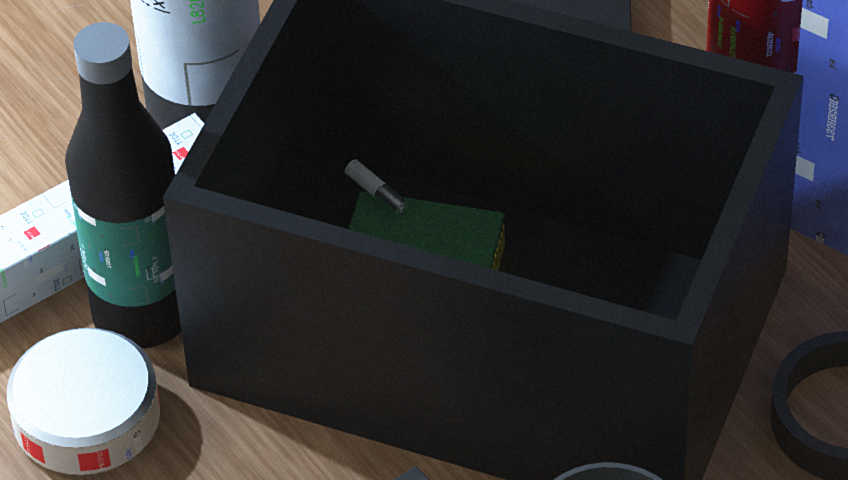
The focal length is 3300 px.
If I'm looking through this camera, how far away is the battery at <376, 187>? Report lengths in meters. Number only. 1.95
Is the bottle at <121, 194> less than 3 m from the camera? Yes
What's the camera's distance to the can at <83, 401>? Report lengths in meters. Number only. 1.87
